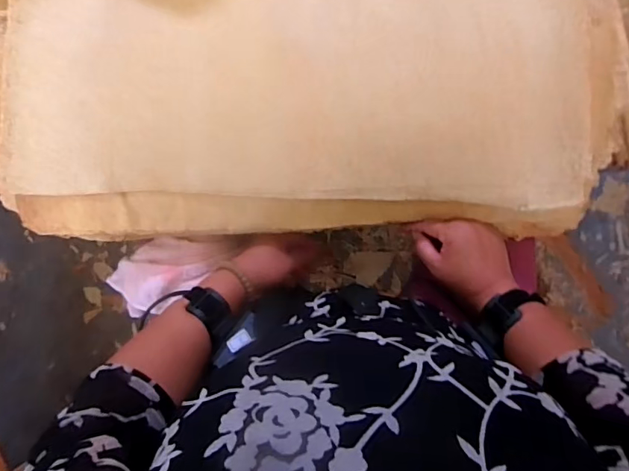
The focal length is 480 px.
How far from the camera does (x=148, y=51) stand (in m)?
0.55

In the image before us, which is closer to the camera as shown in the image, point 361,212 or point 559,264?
point 361,212

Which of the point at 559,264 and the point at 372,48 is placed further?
the point at 559,264

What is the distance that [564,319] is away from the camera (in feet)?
3.54

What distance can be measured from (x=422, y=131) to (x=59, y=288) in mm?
948

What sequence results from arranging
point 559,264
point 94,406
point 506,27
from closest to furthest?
point 94,406, point 506,27, point 559,264

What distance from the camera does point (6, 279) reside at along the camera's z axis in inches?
44.70

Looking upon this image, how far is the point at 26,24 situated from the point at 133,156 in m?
0.20

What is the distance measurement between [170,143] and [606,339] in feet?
3.34

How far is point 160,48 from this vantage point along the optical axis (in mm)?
550

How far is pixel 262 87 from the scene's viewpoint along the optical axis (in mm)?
544

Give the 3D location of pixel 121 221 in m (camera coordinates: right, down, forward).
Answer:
(-0.225, -0.017, 0.555)

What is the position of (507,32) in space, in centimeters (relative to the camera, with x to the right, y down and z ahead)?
(21.8, -23.1, 52.5)

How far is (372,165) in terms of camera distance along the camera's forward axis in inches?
21.71

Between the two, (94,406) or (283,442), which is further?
(94,406)

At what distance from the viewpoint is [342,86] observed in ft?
1.77

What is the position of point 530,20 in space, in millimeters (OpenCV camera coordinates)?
(243, -243, 520)

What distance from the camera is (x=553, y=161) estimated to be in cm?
52.8

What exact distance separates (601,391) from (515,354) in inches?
3.46

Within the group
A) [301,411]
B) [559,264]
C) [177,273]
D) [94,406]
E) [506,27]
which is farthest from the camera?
[559,264]

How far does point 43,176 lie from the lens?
21.18 inches

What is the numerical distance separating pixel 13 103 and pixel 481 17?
1.799ft

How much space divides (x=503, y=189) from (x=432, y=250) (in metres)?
0.11
